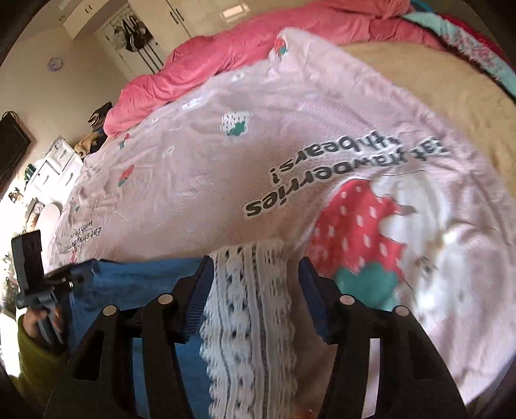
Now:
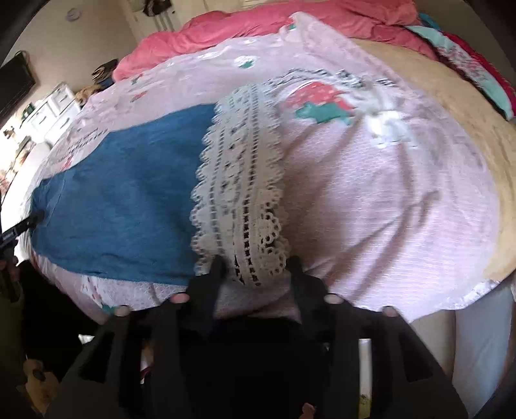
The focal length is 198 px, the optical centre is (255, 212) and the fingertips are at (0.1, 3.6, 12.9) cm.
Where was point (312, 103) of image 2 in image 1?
[347, 270]
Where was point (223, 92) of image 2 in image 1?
[212, 197]
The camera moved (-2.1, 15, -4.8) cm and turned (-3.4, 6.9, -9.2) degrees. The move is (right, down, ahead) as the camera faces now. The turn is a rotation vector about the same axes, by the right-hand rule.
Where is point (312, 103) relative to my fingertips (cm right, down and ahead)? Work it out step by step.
In image 1: (347, 270)
Lens distortion: too large to triangulate
Depth ≈ 17.4 cm
Right of the camera ≈ 5.7 cm
Down from the camera ≈ -11.1 cm
Offset = (right, down, depth) - fingertips = (5.7, -11.1, 17.4) - (0.1, 3.6, 12.9) = (5.6, -14.7, 4.5) cm
Would closing now pinch that exact spot? no
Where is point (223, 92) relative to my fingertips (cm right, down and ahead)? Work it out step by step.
In image 1: (212, 197)
Lens distortion: too large to triangulate
Depth ≈ 26.7 cm
Right of the camera ≈ -5.2 cm
Down from the camera ≈ -18.8 cm
Offset = (right, down, depth) - fingertips = (-5.2, -18.8, 26.7) - (0.1, 3.6, 12.9) = (-5.3, -22.4, 13.8) cm
Would closing now pinch that exact spot? no
